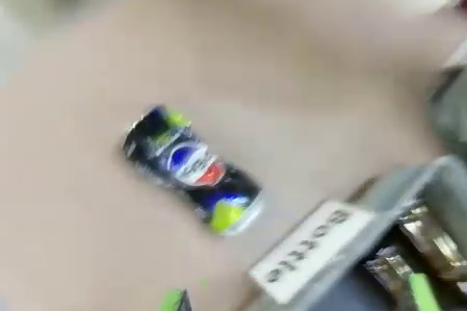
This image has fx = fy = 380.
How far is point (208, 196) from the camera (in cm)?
31.8
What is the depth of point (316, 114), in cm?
39.0
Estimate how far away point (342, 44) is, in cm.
40.7
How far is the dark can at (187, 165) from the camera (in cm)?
32.5
